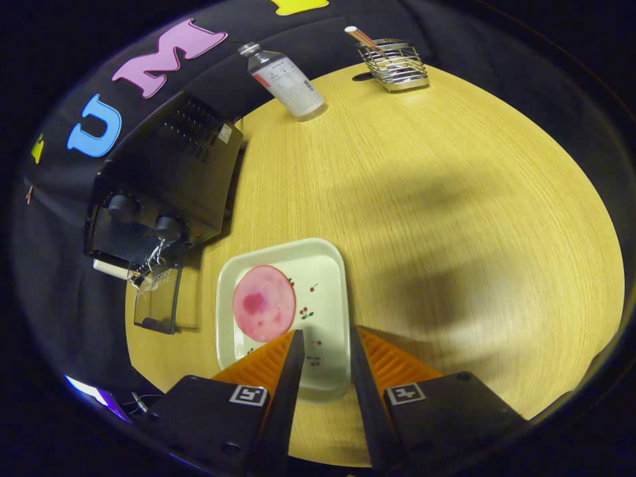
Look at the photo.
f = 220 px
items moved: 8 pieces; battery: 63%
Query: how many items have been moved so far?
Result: 8 pieces
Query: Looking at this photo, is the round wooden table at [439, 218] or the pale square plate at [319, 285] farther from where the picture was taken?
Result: pale square plate
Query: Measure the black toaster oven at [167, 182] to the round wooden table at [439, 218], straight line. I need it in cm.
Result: 27.3
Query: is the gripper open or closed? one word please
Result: open
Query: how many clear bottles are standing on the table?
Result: just one
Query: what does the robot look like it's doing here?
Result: it seems to be picking up or placing the round pink item on the tray near the toaster oven.
